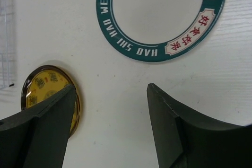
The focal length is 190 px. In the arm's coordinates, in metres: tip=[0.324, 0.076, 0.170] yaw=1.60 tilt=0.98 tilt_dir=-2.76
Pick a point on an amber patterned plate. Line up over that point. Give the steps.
Amber patterned plate: at (46, 91)
Spot straight below the gripper: (159, 77)
Error right in the image ≈ -0.226 m
Error up in the image ≈ -0.029 m
Image right, in the arm's axes = (cos(yaw), sin(yaw)) = (cos(1.60), sin(1.60)) = (-0.029, 1.000)
Image up, in the arm's axes = (-sin(yaw), cos(yaw)) = (-1.000, -0.029)
Move = error right * image right + error up * image up = -0.226 * (-0.029, 1.000) + (-0.029) * (-1.000, -0.029) = (0.036, -0.225) m
Target = tip + move = (0.324, 0.076) + (0.036, -0.225) = (0.360, -0.149) m
Distance to move = sqrt(0.036^2 + (-0.225)^2) = 0.228 m
Lined up already (within 0.02 m)? 0.228 >= 0.02, so no
